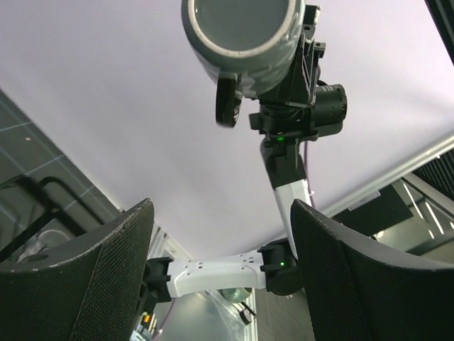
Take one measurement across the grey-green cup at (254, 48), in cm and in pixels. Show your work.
True size ≈ 7.3 cm
Opposite edges: (193, 48), (295, 48)
Size in pixels = 295 - 193 = 102 px
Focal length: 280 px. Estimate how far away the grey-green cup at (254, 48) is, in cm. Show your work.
Distance = focal length · true size / size in pixels = 280 · 7.3 / 102 = 20.0 cm
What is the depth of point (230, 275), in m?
0.54
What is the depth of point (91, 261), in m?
0.08
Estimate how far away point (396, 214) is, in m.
0.94
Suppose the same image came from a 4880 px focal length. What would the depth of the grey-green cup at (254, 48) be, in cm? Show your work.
Distance = focal length · true size / size in pixels = 4880 · 7.3 / 102 = 349.3 cm
